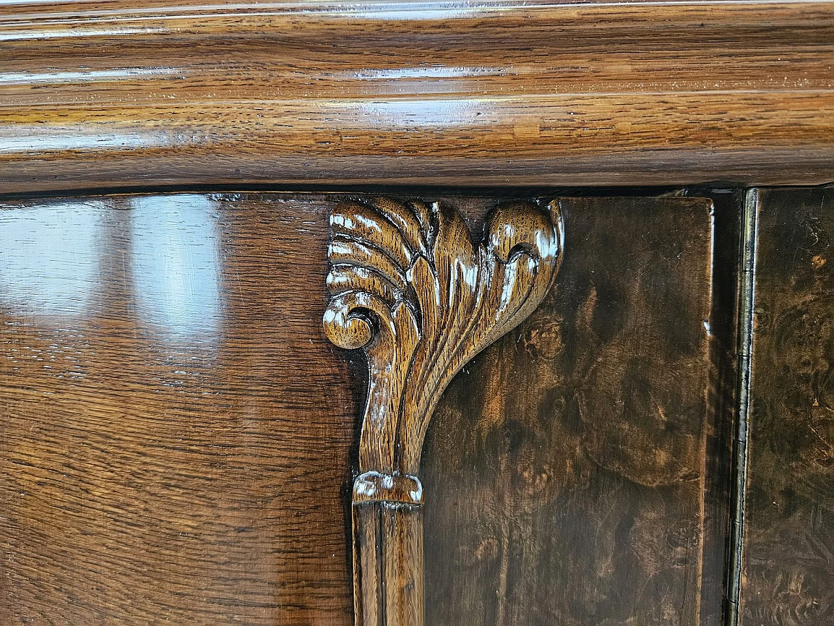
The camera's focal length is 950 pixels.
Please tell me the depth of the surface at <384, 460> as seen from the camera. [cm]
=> 40 cm
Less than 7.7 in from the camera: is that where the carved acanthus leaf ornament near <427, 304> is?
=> No
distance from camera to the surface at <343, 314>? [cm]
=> 39 cm
